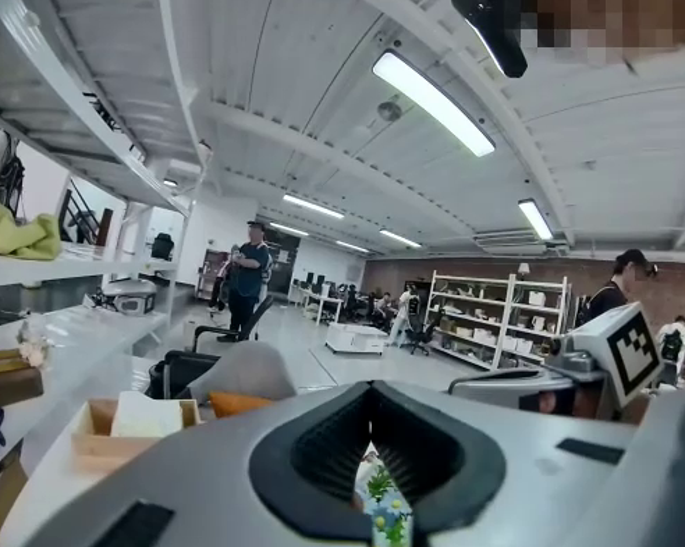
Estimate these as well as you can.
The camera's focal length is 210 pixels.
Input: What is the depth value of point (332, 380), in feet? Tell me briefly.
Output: 7.9 feet, roughly.
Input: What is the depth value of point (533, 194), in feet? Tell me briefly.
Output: 7.0 feet, roughly.
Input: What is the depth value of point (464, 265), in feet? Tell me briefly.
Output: 14.0 feet, roughly.
